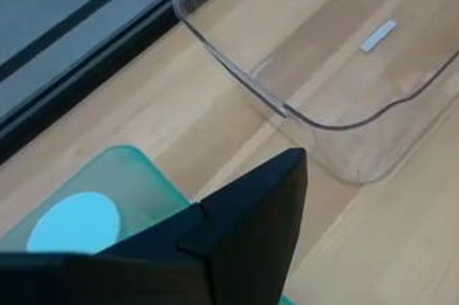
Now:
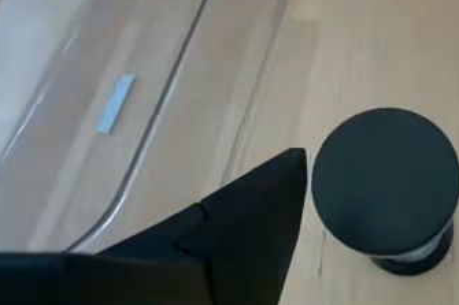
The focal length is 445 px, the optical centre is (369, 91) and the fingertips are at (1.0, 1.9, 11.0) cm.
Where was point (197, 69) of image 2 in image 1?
[438, 37]
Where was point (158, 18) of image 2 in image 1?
out of view
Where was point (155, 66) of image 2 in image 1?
[411, 23]
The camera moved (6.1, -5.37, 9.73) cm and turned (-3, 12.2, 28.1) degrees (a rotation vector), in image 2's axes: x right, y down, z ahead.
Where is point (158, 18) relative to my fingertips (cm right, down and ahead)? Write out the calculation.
Match in image 1: out of view, so can't triangulate
Depth by eye ~ 31.0 cm
Right of the camera ~ -14.9 cm
Down from the camera ~ -5.2 cm
From the fingertips = (right, down, depth) - fingertips = (-14.9, -5.2, 31.0) - (1.0, 1.9, 11.0) = (-15.9, -7.1, 20.0) cm
Between the fingers? no
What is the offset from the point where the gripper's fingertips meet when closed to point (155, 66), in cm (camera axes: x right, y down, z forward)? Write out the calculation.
Match in image 1: (411, 23)
Lens distortion: small
Corrected for the turn = (411, 23) rotated by (3, -12.2, -28.1) degrees = (276, 10)
Disparity in x = 276 - 155 = 121 px
Pixels from centre = 276 - 369 = -93 px
Depth = (focal length * move right - pixels from centre * move ahead) / disparity = (445 * 6.1 - (-93) * 9.73) / 121 = (2714.5 - (-904.89)) / 121 = 3619.39 / 121 = 29.9 cm
Right of the camera = (x - centre x) * depth / focal length = (155 - 369) * 29.9 / 445 = -14.4 cm
Down from the camera = (y - centre y) * depth / focal length = (66 - 91) * 29.9 / 445 = -1.7 cm
From the fingertips = (right, down, depth) - fingertips = (-14.4, -1.7, 29.9) - (1.0, 1.9, 11.0) = (-15.4, -3.6, 18.9) cm
Between the fingers? no
